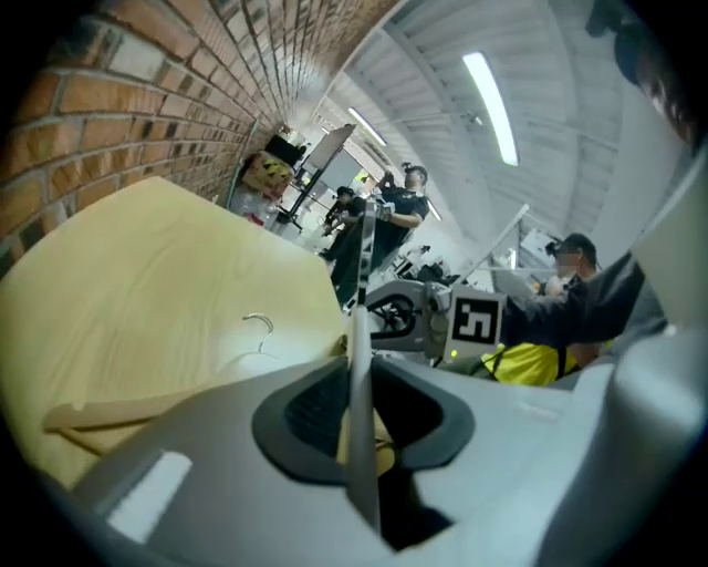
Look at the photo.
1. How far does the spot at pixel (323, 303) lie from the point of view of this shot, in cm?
approximately 41.5 centimetres
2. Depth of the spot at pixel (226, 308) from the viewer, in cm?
approximately 22.1 centimetres
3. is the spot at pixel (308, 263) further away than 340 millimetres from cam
yes
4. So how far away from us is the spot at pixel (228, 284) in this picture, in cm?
approximately 25.3 centimetres
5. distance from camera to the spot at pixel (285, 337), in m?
approximately 0.266 metres
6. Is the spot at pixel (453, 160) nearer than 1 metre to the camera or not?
no
